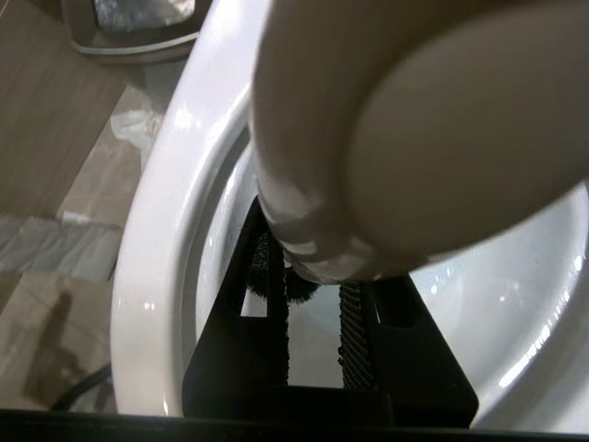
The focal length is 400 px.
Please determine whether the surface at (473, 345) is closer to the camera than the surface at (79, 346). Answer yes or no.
Yes
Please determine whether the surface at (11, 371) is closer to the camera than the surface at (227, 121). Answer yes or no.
No
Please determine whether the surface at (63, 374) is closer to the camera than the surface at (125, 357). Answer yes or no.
No
